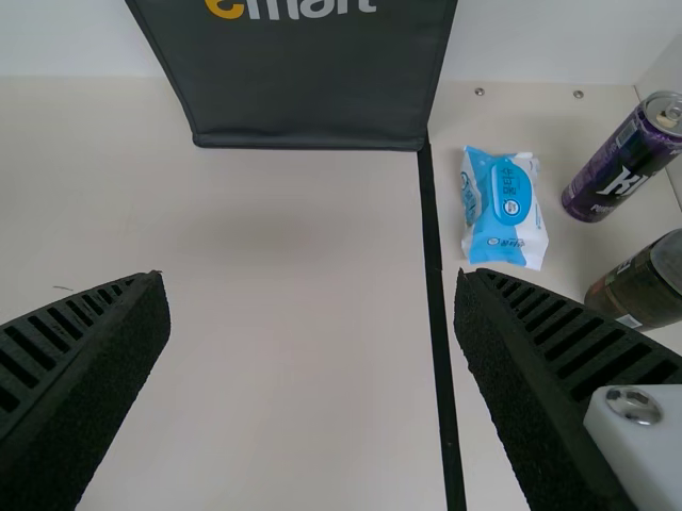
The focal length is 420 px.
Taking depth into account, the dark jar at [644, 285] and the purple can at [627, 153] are 13.2cm apart.
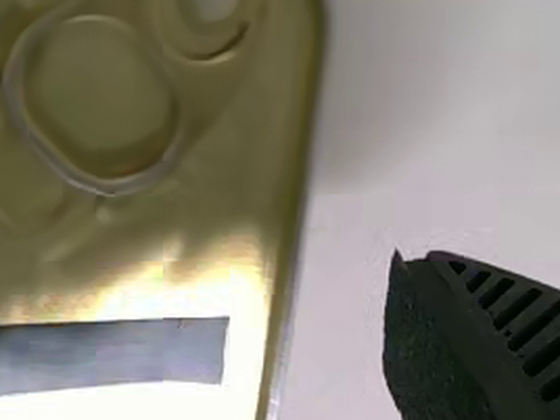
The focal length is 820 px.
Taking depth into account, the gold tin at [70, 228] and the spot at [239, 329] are 4.3cm apart.
